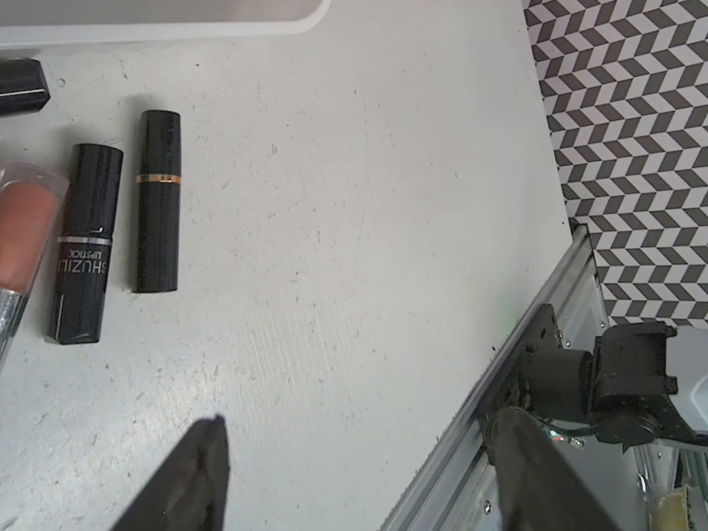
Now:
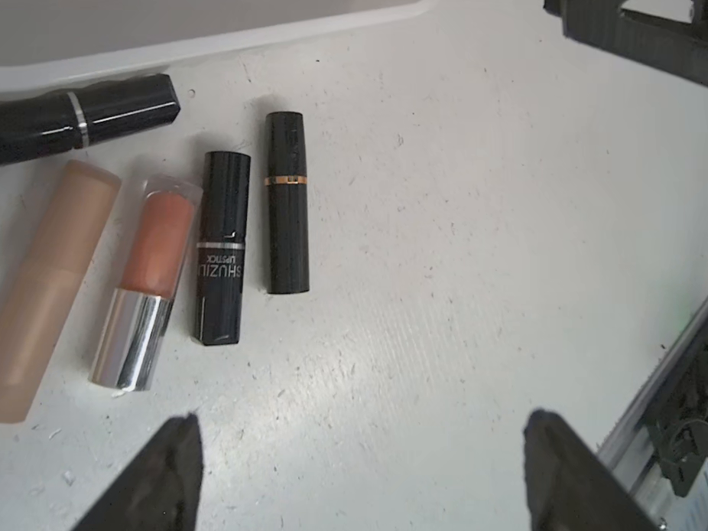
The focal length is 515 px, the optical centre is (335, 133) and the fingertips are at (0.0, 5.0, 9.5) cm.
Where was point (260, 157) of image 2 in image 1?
[133, 154]
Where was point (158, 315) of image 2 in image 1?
[10, 311]
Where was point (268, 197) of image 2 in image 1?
[139, 194]
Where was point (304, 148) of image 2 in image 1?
[180, 148]
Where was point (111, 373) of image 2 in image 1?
out of view
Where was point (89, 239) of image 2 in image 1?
out of view
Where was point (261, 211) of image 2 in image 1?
[130, 208]
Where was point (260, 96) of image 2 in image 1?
[136, 93]
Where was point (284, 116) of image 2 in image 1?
[161, 115]
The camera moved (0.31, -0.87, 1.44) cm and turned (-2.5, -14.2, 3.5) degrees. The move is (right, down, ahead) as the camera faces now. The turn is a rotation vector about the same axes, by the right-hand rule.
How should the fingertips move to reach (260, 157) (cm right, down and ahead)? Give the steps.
Match in image 1: (133, 154)
Lens distortion: small
Corrected for the turn = (133, 154) rotated by (2.5, 14.2, -3.5) degrees = (271, 139)
Disparity in y = 139 − 157 = -18 px
Pixels from centre = 139 − 133 = 6 px
Depth = (focal length × move down − pixels from centre × move ahead) ÷ disparity = (515 × (-0.87) − 6 × 1.44) ÷ (-18) = (-448.05 − 8.64) ÷ (-18) = -456.69 ÷ (-18) = 25.4 cm
Right of the camera = (x − centre x) × depth ÷ focal length = (260 − 335) × 25.4 ÷ 515 = -3.7 cm
Down from the camera = (y − centre y) × depth ÷ focal length = (157 − 133) × 25.4 ÷ 515 = 1.2 cm
Offset = (right, down, depth) − fingertips = (-3.7, 1.2, 25.4) − (0.0, 5.0, 9.5) = (-3.7, -3.8, 15.9) cm
Between the fingers? no
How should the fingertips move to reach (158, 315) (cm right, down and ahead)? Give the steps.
Match in image 1: (10, 311)
Lens distortion: small
Corrected for the turn = (10, 311) rotated by (2.5, 14.2, -3.5) degrees = (179, 282)
Disparity in y = 282 − 315 = -33 px
Pixels from centre = 282 − 133 = 149 px
Depth = (focal length × move down − pixels from centre × move ahead) ÷ disparity = (515 × (-0.87) − 149 × 1.44) ÷ (-33) = (-448.05 − 214.56) ÷ (-33) = -662.61 ÷ (-33) = 20.1 cm
Right of the camera ≈ -7.0 cm
Down from the camera ≈ 6.7 cm
Offset = (right, down, depth) − fingertips = (-7.0, 6.7, 20.1) − (0.0, 5.0, 9.5) = (-7.0, 1.7, 10.6) cm
Between the fingers? no
